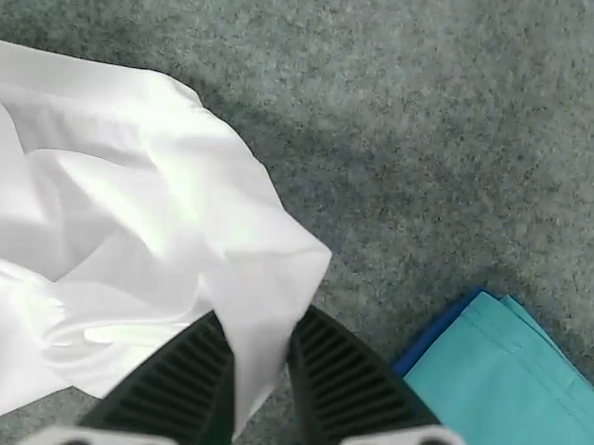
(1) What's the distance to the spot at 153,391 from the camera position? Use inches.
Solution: 3.5 inches
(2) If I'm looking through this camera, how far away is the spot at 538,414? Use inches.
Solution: 9.5 inches
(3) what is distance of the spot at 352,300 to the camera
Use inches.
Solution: 10.3 inches
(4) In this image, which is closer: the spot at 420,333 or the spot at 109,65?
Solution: The spot at 109,65
